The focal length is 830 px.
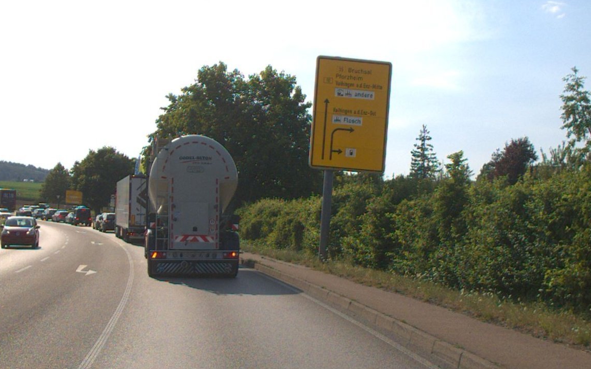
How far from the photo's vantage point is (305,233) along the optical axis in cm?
3367

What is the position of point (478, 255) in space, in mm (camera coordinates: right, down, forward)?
(3502, 1306, 16194)

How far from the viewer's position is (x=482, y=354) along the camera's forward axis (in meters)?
9.05

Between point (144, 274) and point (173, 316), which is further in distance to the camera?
point (144, 274)

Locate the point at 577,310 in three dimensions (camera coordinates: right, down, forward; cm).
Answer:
(425, 182, 1284)

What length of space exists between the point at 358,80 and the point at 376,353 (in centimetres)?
1850

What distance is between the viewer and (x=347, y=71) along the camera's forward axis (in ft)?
91.0

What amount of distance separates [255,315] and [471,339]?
14.9ft

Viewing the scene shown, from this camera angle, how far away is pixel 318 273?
23.2 meters

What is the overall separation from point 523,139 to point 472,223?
37097mm

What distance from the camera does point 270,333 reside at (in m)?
11.6

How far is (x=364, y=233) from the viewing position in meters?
22.5

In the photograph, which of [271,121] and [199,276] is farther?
[271,121]

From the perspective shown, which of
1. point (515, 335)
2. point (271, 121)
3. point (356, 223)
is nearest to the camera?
point (515, 335)

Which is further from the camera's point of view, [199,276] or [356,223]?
[356,223]

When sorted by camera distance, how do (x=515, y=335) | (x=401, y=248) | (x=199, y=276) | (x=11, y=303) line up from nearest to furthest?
(x=515, y=335), (x=11, y=303), (x=401, y=248), (x=199, y=276)

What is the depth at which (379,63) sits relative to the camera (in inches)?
1102

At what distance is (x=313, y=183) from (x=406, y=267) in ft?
128

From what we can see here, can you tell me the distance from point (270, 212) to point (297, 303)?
1045 inches

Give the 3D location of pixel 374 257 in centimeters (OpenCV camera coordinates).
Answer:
(212, 186, 2244)

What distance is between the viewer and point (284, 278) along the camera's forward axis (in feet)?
73.7

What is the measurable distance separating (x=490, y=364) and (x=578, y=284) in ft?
15.7

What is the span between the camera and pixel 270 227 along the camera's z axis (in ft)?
132
